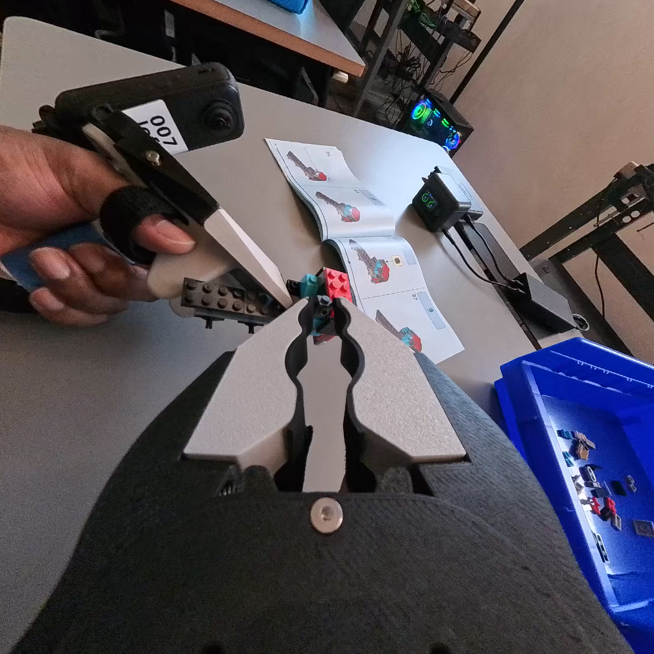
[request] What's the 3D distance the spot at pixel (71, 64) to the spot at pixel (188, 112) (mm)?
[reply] 273 millimetres
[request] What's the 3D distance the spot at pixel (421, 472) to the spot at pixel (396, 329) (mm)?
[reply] 269 millimetres
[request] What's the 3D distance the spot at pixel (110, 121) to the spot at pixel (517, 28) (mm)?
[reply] 3411 millimetres
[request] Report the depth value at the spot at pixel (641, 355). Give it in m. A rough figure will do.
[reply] 1.89 metres
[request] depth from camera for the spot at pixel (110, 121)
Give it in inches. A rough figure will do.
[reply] 6 inches
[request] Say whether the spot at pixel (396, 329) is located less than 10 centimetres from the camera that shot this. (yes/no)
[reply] no
